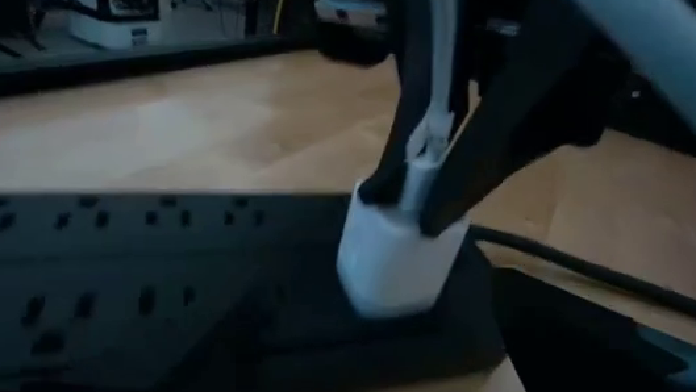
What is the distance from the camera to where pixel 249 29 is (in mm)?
2723

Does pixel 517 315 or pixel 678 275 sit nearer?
pixel 517 315

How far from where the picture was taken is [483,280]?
19.6cm

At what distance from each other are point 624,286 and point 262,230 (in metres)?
0.222

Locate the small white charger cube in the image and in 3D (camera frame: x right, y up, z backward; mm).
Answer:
(391,255), at (16, -22, -158)

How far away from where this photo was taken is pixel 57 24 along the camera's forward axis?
114.42 inches

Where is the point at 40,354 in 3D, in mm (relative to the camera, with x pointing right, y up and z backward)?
(-93, -48, -124)

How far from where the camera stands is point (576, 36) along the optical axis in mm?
119

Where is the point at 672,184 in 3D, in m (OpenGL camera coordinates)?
(0.339, 0.012, -0.448)

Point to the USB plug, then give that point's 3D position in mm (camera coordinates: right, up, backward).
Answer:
(421, 167), at (26, 10, -151)

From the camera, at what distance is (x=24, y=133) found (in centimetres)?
26.8

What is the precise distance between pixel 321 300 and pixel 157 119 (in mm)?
227

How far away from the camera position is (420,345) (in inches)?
6.41

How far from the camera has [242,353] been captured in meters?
0.086

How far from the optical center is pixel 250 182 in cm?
27.3

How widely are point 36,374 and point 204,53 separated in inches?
14.93

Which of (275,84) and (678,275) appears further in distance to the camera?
(275,84)

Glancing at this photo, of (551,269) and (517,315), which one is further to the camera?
(551,269)

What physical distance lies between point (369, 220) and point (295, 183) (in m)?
0.131
